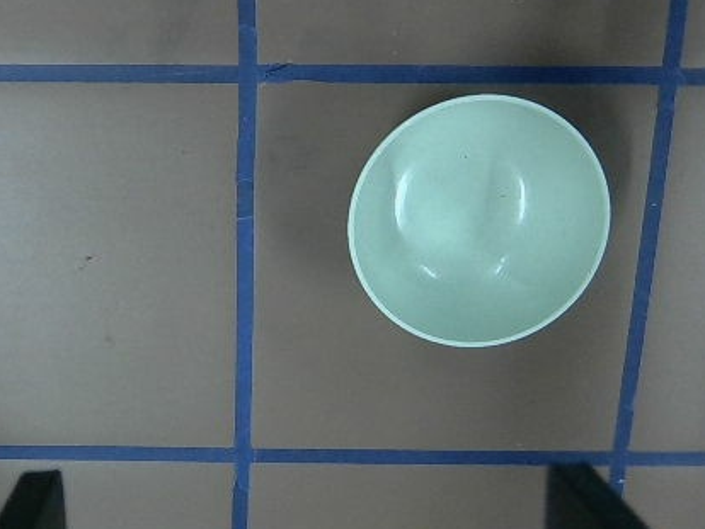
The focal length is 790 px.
Width-wise, the green bowl at (x=479, y=215) comes in at 13.2 cm.
